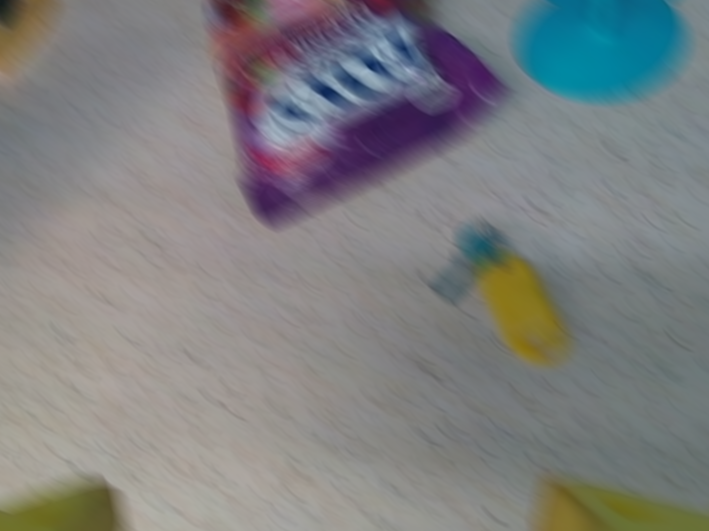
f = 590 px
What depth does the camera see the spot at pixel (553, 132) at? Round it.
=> 28 centimeters
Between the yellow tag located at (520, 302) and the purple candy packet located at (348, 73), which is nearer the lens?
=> the yellow tag
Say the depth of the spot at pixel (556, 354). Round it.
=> 24 centimeters
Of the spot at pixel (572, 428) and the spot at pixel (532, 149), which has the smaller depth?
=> the spot at pixel (572, 428)
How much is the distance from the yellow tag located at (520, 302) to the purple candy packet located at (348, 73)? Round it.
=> 13 centimeters
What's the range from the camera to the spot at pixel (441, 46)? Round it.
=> 28 centimeters
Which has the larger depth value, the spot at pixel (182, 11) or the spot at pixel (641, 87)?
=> the spot at pixel (182, 11)
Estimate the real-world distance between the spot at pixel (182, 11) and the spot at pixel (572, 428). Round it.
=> 35 centimeters
